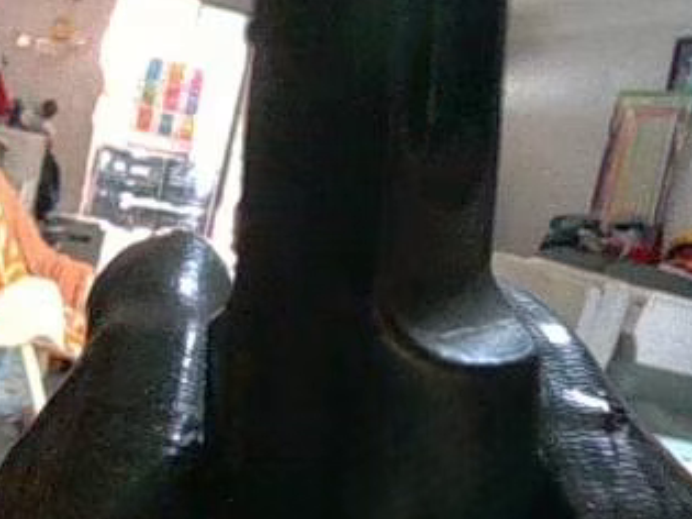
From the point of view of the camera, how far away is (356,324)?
0.194ft

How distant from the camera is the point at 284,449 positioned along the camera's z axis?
61 millimetres

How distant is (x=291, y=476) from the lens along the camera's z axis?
0.198 ft

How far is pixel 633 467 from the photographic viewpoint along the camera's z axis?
6.5 cm

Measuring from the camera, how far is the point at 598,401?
0.070 meters

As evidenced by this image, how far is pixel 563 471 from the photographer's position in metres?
0.065

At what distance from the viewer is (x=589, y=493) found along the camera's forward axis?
0.063 m

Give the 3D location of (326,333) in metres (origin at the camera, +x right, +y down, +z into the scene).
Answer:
(-0.001, 0.005, 0.059)

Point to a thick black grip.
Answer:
(394, 38)

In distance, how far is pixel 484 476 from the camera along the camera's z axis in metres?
0.061

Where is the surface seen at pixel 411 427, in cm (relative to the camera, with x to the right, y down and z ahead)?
(0.4, 1.1, 5.9)
